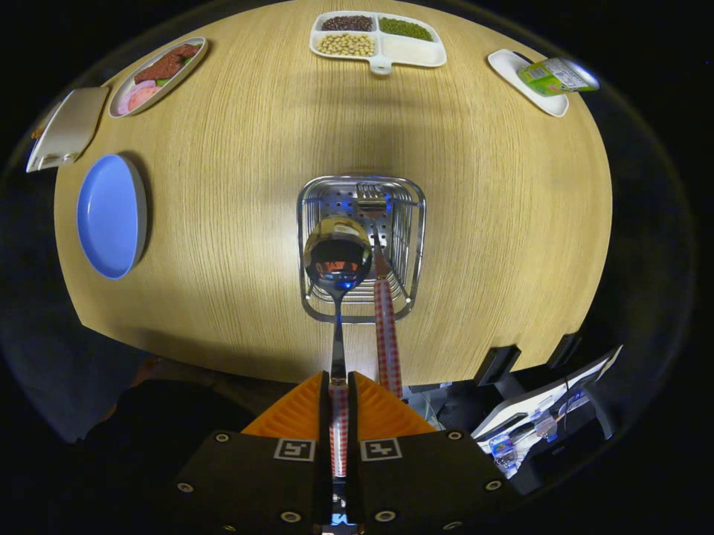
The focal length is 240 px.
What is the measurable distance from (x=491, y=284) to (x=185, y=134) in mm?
401

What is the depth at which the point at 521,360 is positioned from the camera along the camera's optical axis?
11.92 inches

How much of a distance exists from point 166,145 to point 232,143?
102 millimetres

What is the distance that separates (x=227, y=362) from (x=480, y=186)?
1.331 feet

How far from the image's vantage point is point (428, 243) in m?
0.233

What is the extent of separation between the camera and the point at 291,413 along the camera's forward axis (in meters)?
0.085

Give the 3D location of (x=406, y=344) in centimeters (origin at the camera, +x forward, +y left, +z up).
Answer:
(28.2, -6.2, -10.7)

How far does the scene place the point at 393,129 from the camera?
0.624 ft

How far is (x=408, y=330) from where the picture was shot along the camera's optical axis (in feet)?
0.899

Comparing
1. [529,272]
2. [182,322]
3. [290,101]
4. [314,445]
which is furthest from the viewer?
[182,322]

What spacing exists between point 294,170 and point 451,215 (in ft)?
0.517

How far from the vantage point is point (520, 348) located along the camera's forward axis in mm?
291

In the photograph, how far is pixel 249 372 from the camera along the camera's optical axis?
0.299 m

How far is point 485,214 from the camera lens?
0.219 meters

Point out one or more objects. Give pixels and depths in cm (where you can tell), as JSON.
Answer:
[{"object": "wire cutlery holder", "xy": [407, 223]}, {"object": "wooden table", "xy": [229, 223], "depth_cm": 22.5}, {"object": "green carton", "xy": [556, 76]}, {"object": "spoon", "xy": [338, 256]}, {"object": "fork", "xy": [384, 312], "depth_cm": 14.8}, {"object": "blue plate", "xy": [110, 215]}]

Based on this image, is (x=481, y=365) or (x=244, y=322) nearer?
(x=244, y=322)

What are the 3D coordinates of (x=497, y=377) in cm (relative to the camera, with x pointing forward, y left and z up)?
(29.2, -21.9, -18.9)

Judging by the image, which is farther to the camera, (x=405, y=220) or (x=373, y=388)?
(x=405, y=220)
